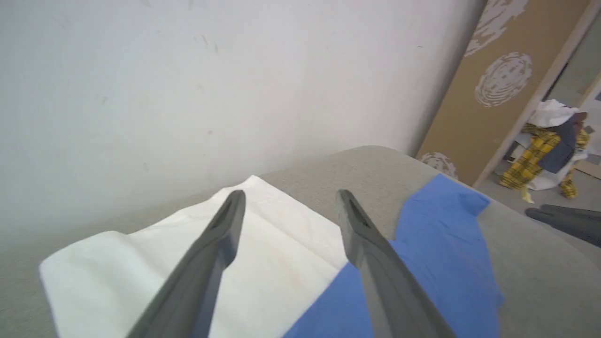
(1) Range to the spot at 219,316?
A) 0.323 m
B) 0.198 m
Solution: B
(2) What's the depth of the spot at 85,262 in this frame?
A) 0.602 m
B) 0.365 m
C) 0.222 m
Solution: C
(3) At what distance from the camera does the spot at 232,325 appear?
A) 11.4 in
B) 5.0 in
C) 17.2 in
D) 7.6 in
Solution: D
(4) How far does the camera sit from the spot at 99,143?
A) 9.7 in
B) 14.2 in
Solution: B
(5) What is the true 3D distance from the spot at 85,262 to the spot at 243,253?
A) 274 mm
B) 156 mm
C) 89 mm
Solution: B
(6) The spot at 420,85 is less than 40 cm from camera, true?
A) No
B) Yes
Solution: A
